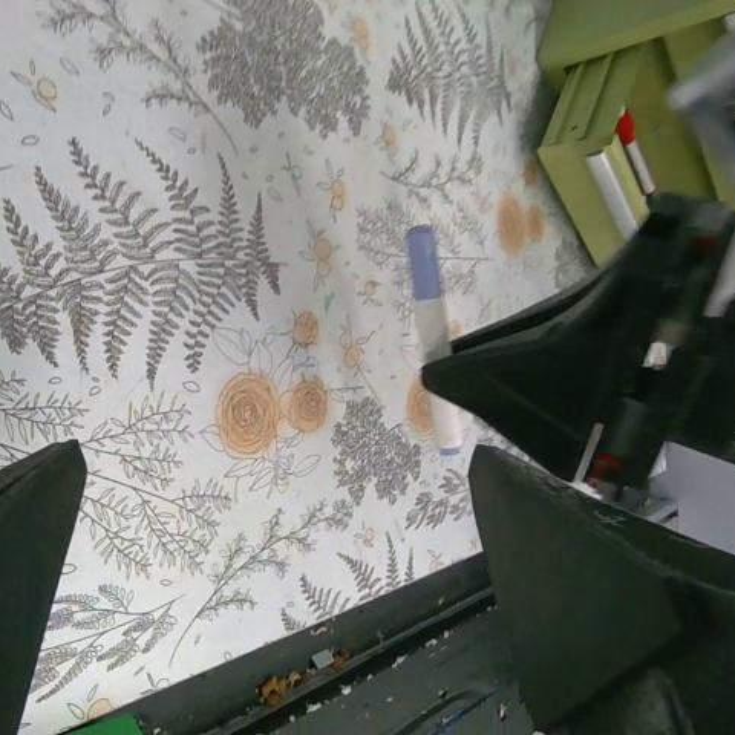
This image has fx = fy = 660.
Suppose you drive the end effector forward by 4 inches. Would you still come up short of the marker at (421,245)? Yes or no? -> yes
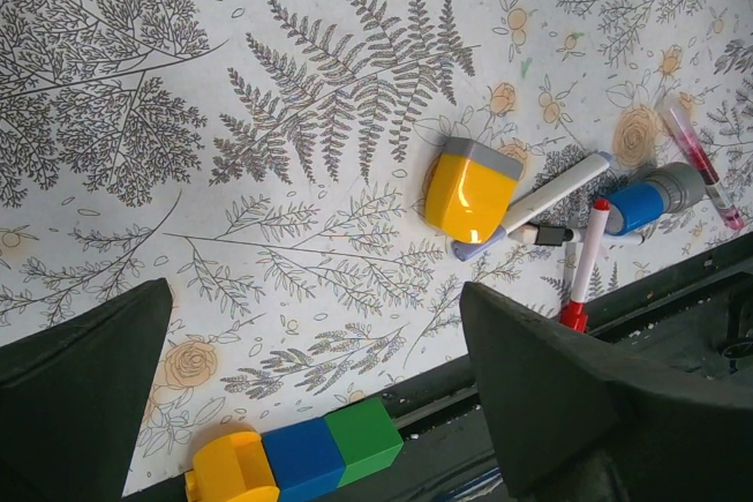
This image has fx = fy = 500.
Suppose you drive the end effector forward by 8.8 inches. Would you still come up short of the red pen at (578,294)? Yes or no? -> no
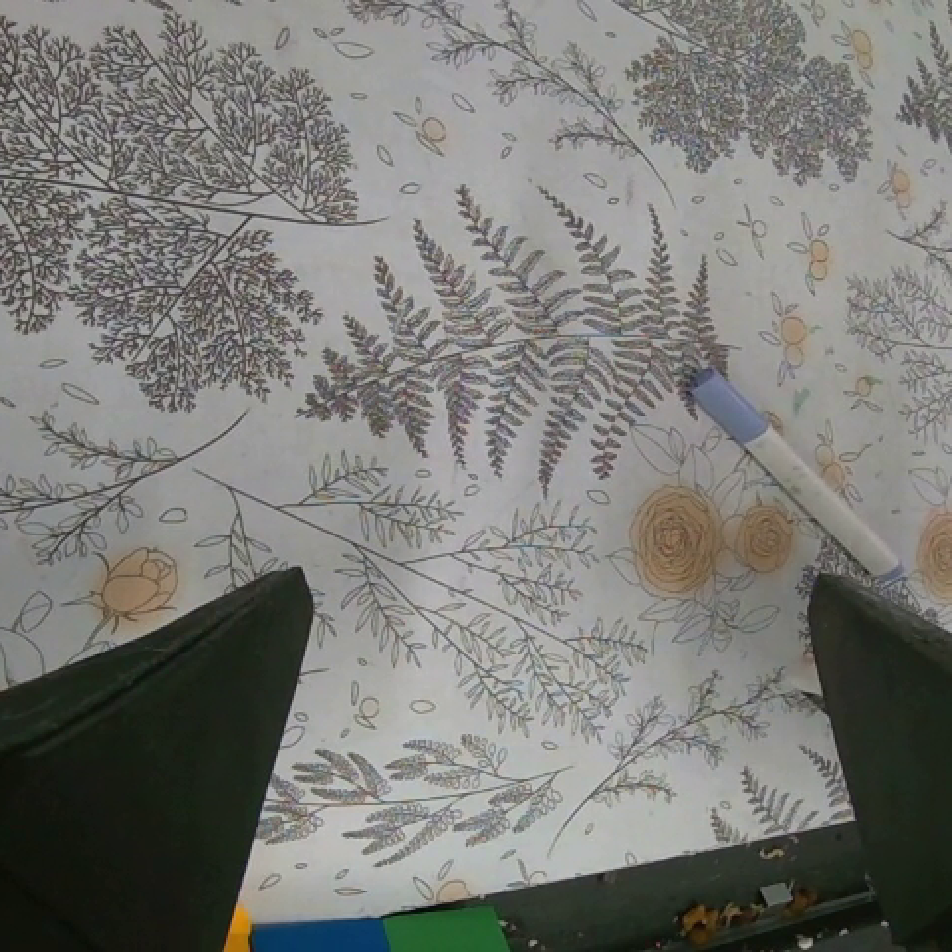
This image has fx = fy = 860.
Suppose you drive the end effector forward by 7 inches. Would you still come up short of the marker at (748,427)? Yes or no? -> no
